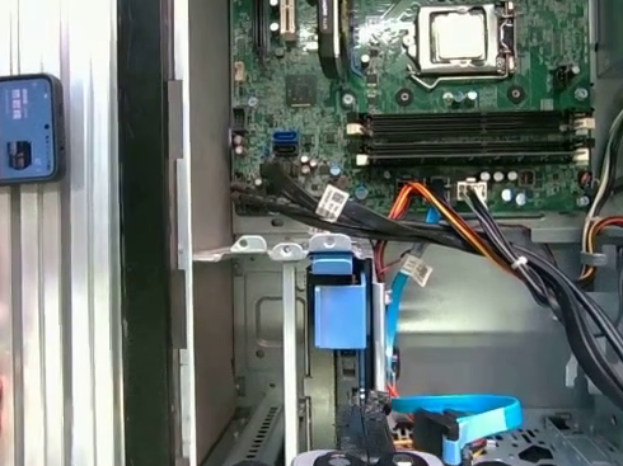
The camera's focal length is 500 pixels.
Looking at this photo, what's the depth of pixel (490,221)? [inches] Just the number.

11.5

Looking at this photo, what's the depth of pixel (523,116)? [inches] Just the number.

12.9

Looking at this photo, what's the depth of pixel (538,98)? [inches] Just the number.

13.1

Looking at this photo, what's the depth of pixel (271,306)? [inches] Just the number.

14.5

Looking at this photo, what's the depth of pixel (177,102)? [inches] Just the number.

8.0

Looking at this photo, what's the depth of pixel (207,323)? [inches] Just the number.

12.1

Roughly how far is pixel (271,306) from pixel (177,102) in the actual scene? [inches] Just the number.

7.8

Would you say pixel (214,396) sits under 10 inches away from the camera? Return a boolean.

False

